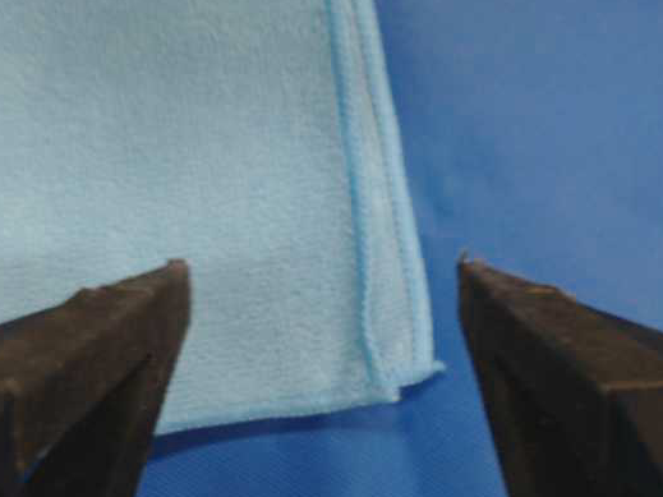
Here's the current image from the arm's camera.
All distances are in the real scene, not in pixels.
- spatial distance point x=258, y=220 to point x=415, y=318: 4.6 centimetres
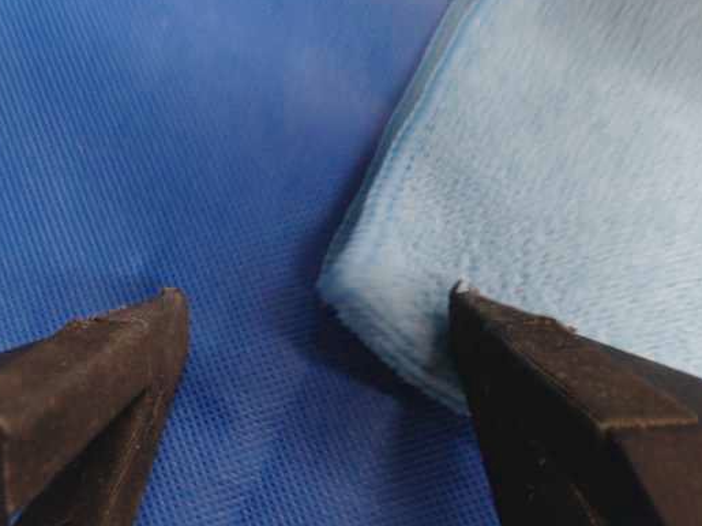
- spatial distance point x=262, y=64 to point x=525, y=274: 6.4 centimetres
